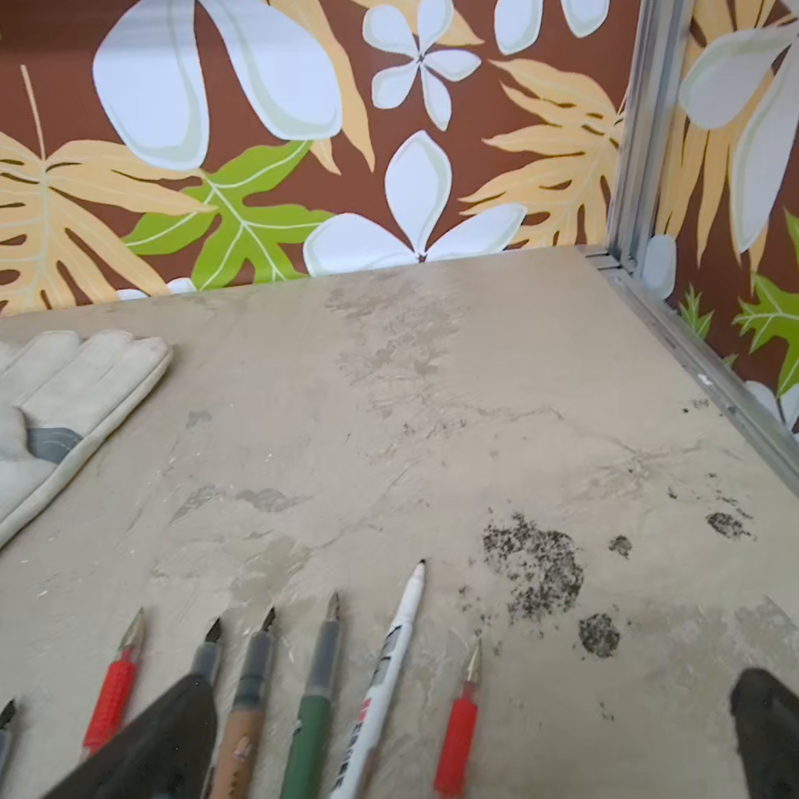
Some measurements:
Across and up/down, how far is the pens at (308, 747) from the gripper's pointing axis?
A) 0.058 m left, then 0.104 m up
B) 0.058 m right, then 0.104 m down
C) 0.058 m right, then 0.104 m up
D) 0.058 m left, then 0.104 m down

D)

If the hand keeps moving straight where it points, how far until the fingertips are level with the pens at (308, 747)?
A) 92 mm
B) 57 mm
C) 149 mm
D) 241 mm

B)

